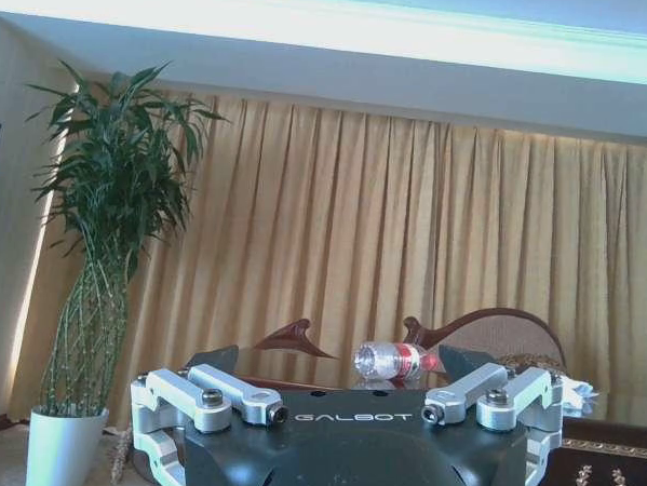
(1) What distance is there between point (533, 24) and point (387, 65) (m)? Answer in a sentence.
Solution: The distance is about 0.74 m.
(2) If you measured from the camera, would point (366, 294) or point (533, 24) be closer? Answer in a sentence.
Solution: The nearer one is point (533, 24).
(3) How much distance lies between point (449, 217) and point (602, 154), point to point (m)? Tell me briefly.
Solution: Roughly 1.17 m in a straight line.
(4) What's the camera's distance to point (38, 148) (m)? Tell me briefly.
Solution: Roughly 2.60 m.
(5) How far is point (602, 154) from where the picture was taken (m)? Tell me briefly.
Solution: About 2.95 m from the camera.
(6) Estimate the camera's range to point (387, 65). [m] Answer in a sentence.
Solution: That's 2.24 m.
